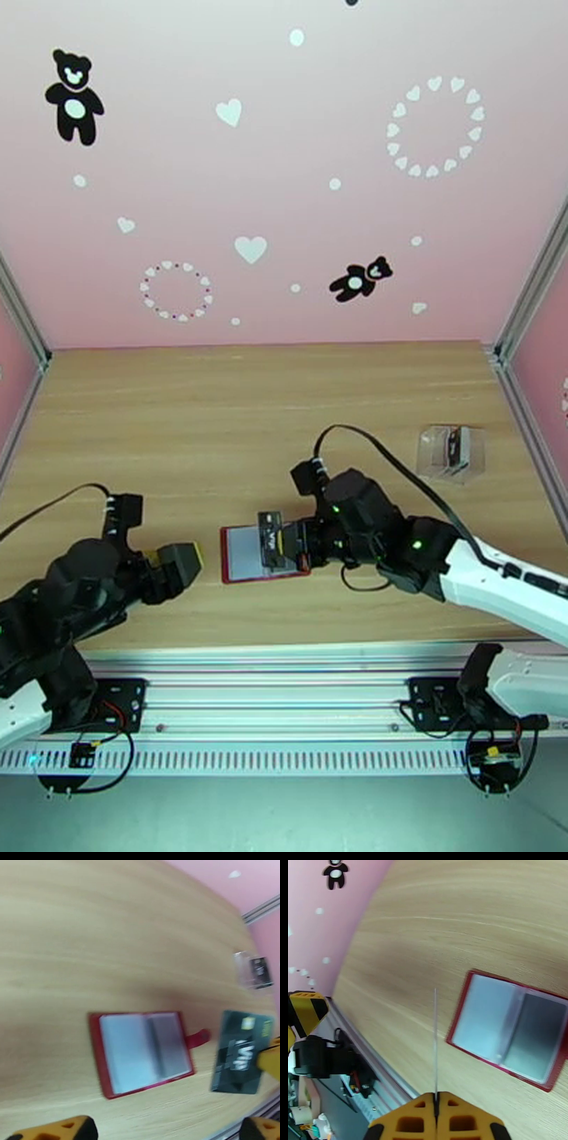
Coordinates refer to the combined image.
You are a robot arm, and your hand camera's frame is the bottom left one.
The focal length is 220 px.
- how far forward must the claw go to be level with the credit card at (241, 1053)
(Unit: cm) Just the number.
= 10.8
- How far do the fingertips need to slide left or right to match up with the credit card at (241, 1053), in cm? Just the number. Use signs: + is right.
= 7.3
